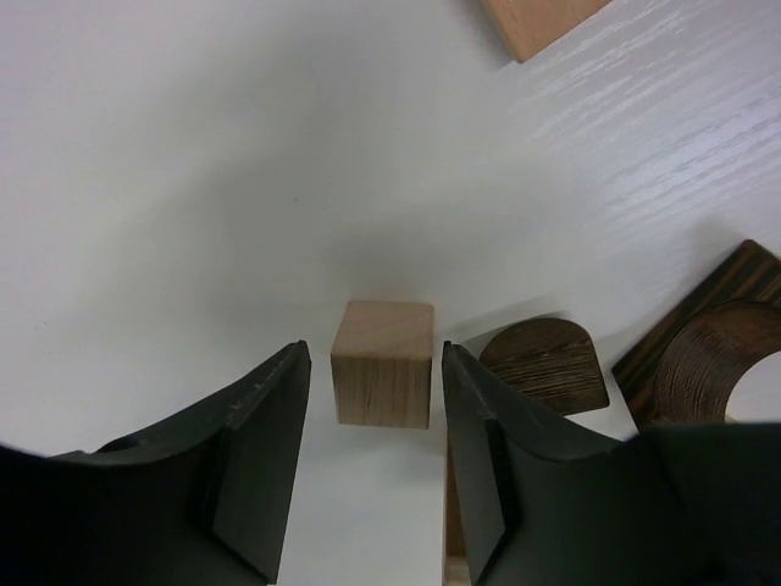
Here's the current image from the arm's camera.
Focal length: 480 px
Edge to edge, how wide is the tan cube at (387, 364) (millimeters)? about 29 millimeters
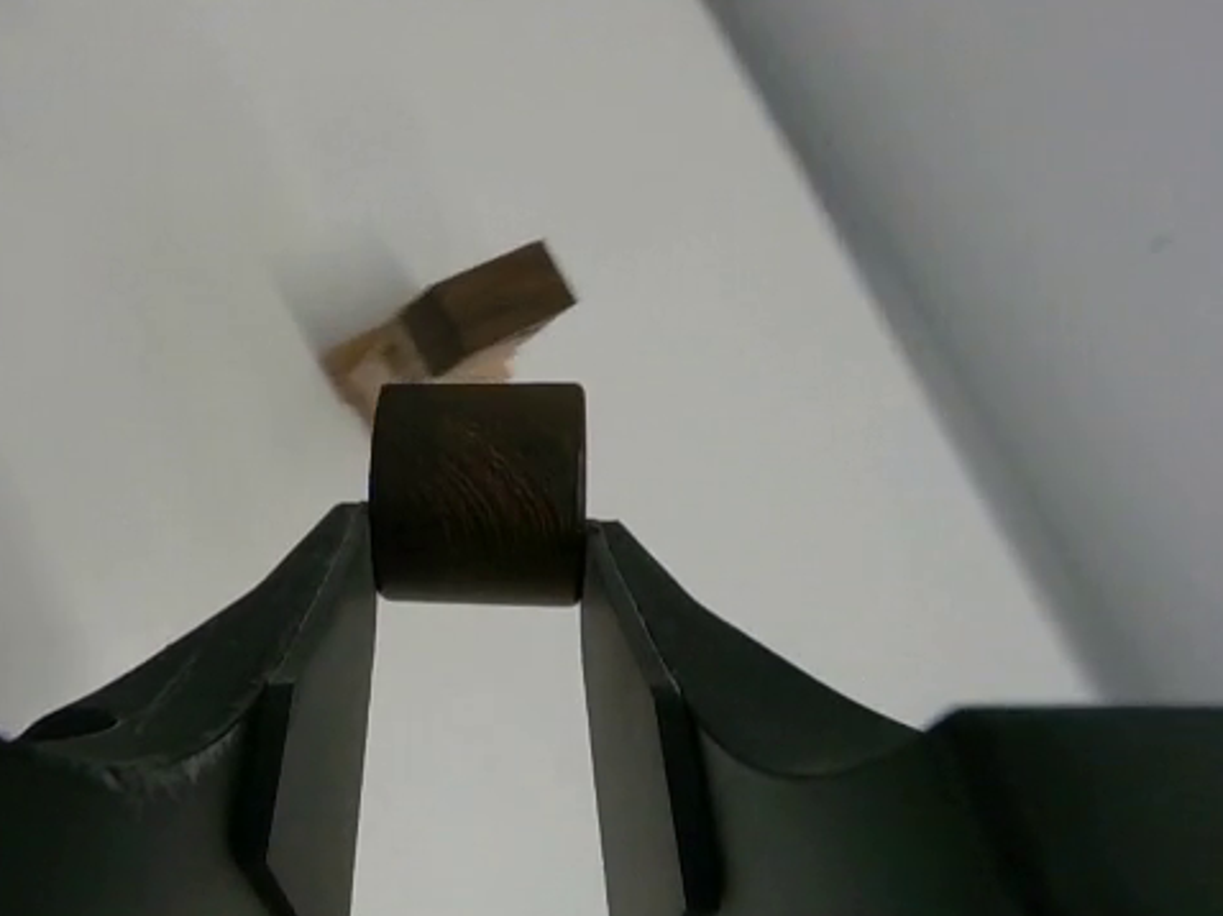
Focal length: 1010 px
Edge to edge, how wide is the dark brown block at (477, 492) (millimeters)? about 30 millimeters
